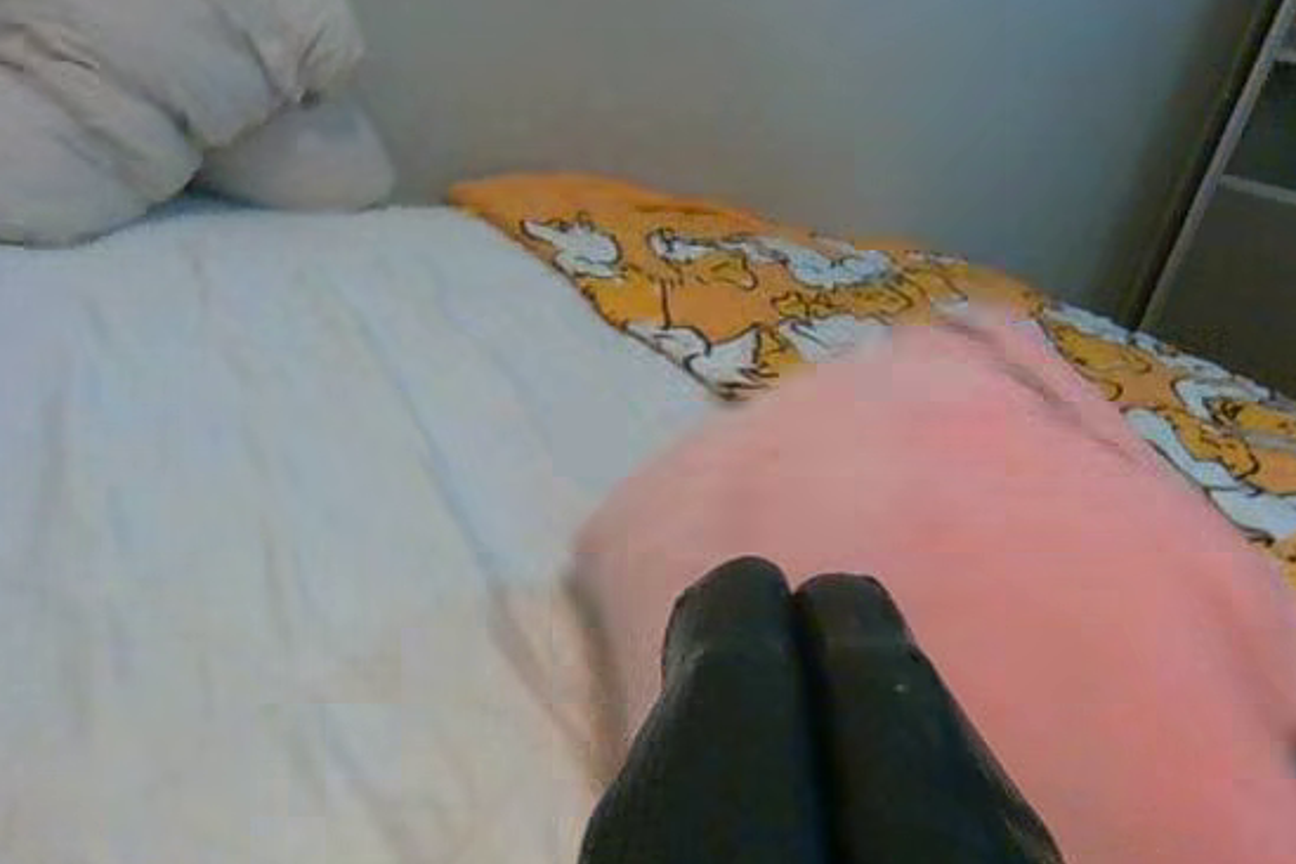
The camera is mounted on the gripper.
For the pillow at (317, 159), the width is 9.7 centimetres.
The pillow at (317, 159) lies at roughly 96.6 centimetres from the camera.
